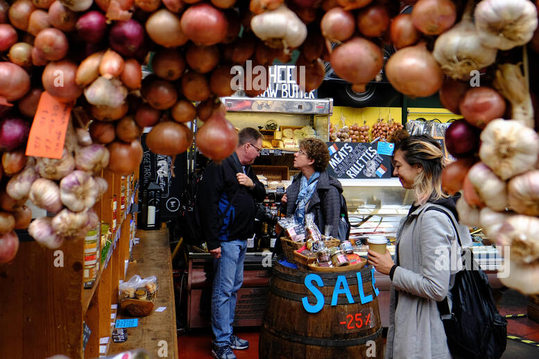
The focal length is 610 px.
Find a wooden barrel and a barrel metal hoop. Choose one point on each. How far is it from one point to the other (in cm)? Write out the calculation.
Wooden barrel: pixel (321, 326), depth ≈ 290.5 cm
Barrel metal hoop: pixel (320, 341), depth ≈ 288.4 cm
Gap in the image plane ≈ 6.1 cm
Depth gap = 290.5 - 288.4 = 2.1 cm
Distance = √(gap in the image plane² + depth gap²) = √(6.1² + 2.1²) = 6.5 cm
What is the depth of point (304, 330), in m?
2.912
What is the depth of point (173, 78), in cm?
126.0
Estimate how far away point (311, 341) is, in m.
2.890
